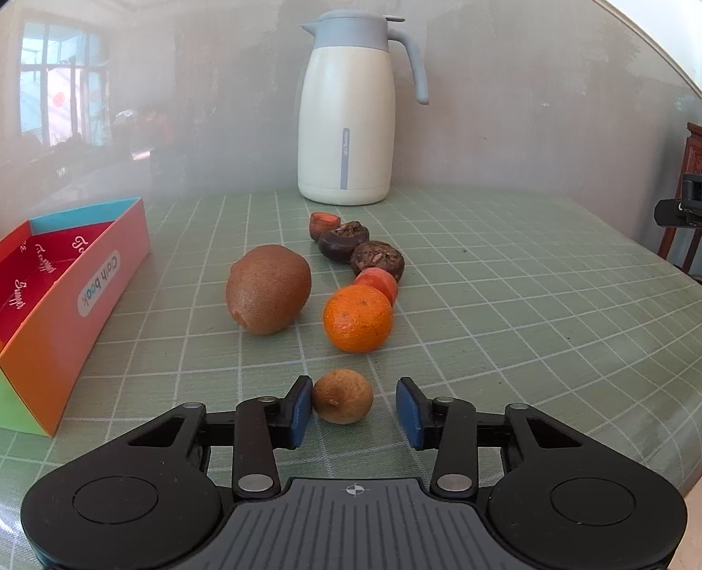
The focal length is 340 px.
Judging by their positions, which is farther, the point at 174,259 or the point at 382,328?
the point at 174,259

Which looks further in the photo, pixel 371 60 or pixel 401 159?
pixel 401 159

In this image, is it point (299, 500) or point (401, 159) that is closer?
point (299, 500)

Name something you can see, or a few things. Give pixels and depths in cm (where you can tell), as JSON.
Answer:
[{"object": "mandarin", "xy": [358, 318], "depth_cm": 17.4}, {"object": "small round brown fruit", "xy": [342, 396], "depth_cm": 13.1}, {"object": "colourful open box", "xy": [84, 299], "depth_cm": 16.8}, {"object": "red-orange fruit", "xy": [378, 281]}, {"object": "cream thermos jug", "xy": [347, 113], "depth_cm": 36.6}, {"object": "kiwi", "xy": [267, 295], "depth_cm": 18.2}]

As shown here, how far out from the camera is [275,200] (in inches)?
17.33

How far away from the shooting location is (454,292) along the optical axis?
0.257 m

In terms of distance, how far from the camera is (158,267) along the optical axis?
0.899ft

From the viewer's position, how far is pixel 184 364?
0.175 m

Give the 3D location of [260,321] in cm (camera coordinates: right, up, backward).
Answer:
(-5.0, -2.0, -18.3)

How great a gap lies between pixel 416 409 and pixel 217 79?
0.513m

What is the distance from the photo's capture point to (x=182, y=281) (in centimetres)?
25.4

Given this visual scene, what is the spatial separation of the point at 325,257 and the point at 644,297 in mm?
345

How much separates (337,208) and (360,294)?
0.258m

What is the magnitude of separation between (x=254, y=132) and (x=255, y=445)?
491 millimetres

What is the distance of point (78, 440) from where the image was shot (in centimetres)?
11.6

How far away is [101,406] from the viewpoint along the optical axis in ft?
0.454

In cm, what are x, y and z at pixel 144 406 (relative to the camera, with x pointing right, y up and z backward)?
(-10.8, -6.2, -14.5)

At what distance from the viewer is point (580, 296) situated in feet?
0.860
